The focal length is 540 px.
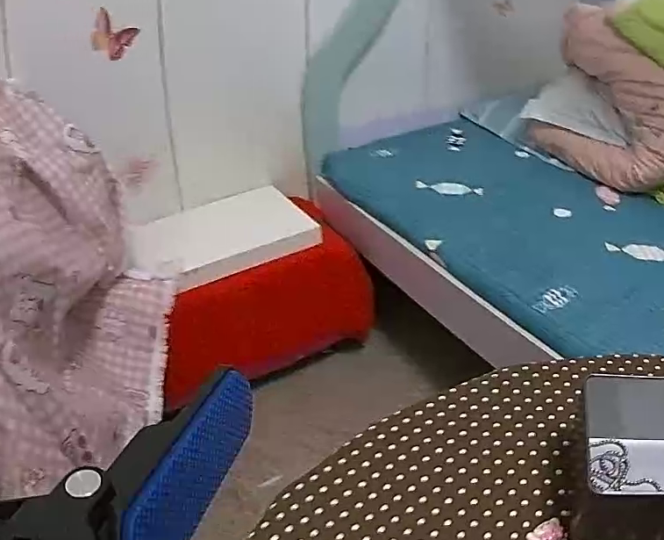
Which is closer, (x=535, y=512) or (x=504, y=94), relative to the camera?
(x=535, y=512)

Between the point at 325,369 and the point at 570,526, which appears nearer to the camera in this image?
the point at 570,526

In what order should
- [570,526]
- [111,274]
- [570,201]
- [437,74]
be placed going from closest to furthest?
[570,526], [111,274], [570,201], [437,74]

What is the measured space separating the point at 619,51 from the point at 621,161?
0.962ft

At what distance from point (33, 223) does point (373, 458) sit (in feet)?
2.327

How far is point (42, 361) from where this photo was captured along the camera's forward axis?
775mm

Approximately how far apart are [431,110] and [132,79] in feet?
3.047

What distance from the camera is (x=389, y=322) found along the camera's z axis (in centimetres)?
155.7

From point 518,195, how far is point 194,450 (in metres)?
1.272

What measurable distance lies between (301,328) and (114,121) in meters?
0.693

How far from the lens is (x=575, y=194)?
4.060 feet

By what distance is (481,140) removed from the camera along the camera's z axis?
1.536 m

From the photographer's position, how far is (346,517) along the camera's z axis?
323mm

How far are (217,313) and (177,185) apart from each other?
405 mm

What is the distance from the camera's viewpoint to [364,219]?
132.2 centimetres

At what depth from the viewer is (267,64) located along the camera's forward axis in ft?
4.414

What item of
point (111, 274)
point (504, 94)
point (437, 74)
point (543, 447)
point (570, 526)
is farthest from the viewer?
point (504, 94)

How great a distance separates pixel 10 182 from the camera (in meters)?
0.788

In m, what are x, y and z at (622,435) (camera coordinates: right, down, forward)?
(0.198, 0.123, 0.330)

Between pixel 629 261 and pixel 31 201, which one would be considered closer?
pixel 31 201

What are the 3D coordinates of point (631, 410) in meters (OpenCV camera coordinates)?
(0.195, 0.100, 0.313)

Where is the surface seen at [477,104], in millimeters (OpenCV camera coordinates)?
(474, -550, 1684)

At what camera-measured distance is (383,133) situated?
1.603m
